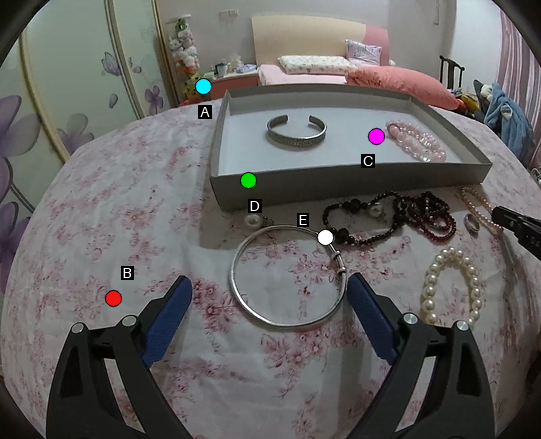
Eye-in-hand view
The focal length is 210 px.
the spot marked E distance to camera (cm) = 13.9
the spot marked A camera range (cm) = 160.7
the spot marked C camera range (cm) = 21.7
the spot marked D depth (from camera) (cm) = 13.5
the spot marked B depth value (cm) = 11.4
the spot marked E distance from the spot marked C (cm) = 16.5
